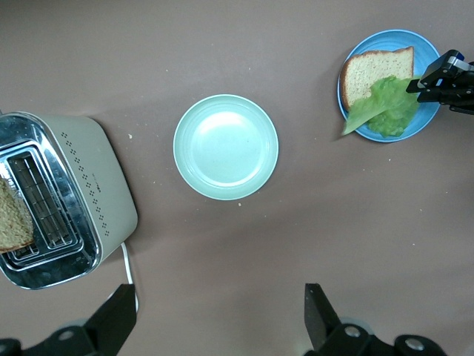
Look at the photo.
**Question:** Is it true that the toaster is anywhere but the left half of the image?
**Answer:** no

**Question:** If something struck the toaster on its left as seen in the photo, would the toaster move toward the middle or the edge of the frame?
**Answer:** the middle

